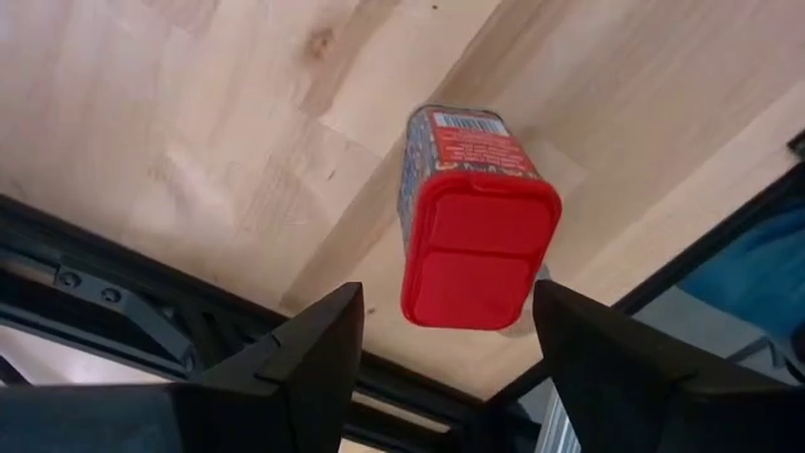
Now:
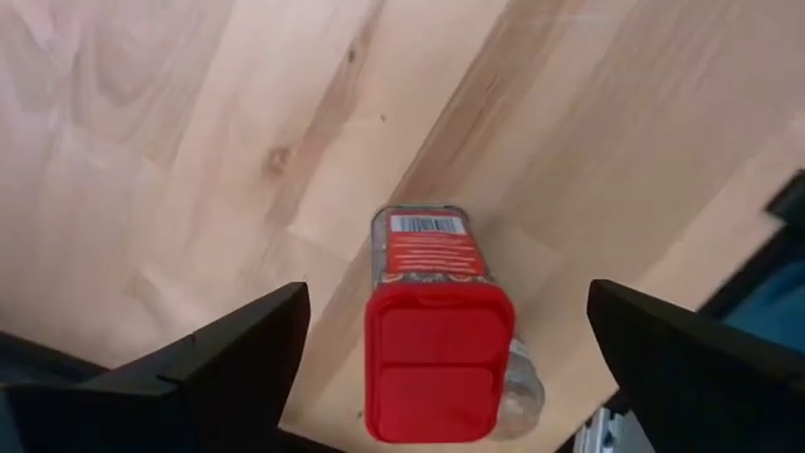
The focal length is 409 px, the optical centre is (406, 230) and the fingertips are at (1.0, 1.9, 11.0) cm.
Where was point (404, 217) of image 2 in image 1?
[447, 115]
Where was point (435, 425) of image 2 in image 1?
[467, 311]
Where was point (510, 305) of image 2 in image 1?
[558, 201]
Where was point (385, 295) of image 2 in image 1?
[442, 178]
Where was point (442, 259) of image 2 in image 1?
[491, 155]
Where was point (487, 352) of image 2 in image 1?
[530, 245]
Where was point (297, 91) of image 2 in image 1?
out of view
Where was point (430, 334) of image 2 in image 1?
[480, 221]
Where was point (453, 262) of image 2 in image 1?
[503, 158]
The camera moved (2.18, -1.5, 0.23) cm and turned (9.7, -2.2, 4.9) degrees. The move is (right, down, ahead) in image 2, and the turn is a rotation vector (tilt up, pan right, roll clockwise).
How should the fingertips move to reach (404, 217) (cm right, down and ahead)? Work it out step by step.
Same point in image 1: (447, 115)
Lens distortion: small
Corrected for the turn = (447, 115) rotated by (-9.7, 2.2, -4.9) degrees = (455, 183)
Parallax in x = 455 − 404 = 51 px
Pixels from centre = 455 − 406 = 49 px
Depth = (focal length × move right − pixels from centre × move ahead) / parallax = (409 × 2.18 − 49 × 0.23) / 51 = (891.62 − 11.27) / 51 = 880.35 / 51 = 17.3 cm
Right of the camera = (x − centre x) × depth / focal length = (404 − 406) × 17.3 / 409 = -0.1 cm
Down from the camera = (y − centre y) × depth / focal length = (217 − 230) × 17.3 / 409 = -0.5 cm
Offset = (right, down, depth) − fingertips = (-0.1, -0.5, 17.3) − (1.0, 1.9, 11.0) = (-1.1, -2.4, 6.3) cm
Would the fingertips close on that exact spot? no
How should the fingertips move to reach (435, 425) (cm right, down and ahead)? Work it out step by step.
Same point in image 1: (467, 311)
Lens distortion: small
Corrected for the turn = (467, 311) rotated by (-9.7, 2.2, -4.9) degrees = (497, 380)
Parallax in x = 497 − 435 = 62 px
Pixels from centre = 497 − 406 = 91 px
Depth = (focal length × move right − pixels from centre × move ahead) / parallax = (409 × 2.18 − 91 × 0.23) / 62 = (891.62 − 20.93) / 62 = 870.69 / 62 = 14.0 cm
Right of the camera = (x − centre x) × depth / focal length = (435 − 406) × 14.0 / 409 = 1.0 cm
Down from the camera = (y − centre y) × depth / focal length = (425 − 230) × 14.0 / 409 = 6.7 cm
Offset = (right, down, depth) − fingertips = (1.0, 6.7, 14.0) − (1.0, 1.9, 11.0) = (0.0, 4.8, 3.0) cm
Would the fingertips close on that exact spot? no
